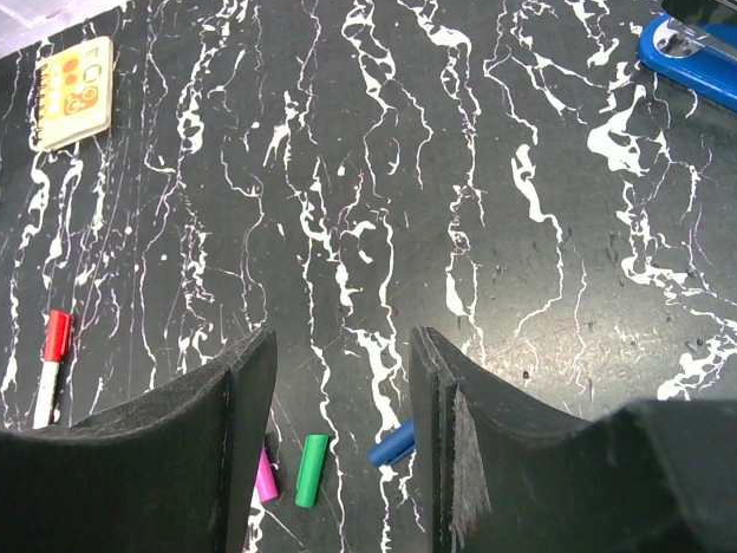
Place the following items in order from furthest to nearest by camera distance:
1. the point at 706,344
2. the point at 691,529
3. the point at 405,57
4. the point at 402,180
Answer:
the point at 405,57 → the point at 402,180 → the point at 706,344 → the point at 691,529

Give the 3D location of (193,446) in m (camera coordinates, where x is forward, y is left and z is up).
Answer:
(0.071, 0.027, -0.026)

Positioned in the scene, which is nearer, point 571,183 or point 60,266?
point 571,183

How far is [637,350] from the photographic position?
0.24 metres

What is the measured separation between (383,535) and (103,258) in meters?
0.30

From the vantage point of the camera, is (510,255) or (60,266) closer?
(510,255)

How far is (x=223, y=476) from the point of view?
86 millimetres

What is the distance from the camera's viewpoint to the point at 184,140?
38.5 centimetres

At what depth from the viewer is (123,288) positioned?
1.194 feet

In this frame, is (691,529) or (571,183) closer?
(691,529)

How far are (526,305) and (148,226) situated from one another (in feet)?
0.96

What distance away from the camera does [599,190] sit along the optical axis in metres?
0.27

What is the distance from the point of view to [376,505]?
0.26 m

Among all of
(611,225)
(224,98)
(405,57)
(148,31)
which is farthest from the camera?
(148,31)

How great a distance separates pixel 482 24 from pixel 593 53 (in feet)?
0.26

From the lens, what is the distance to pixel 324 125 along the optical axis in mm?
344

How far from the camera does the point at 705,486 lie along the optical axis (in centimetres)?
3.1

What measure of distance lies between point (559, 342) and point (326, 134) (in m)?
0.21

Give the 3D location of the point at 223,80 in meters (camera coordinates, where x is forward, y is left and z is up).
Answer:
(0.389, 0.121, 0.164)

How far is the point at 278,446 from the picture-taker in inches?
11.39

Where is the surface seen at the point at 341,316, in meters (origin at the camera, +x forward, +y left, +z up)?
(0.299, 0.017, -0.025)

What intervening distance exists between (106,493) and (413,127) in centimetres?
30.2

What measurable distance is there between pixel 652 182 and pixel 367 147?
17.8cm
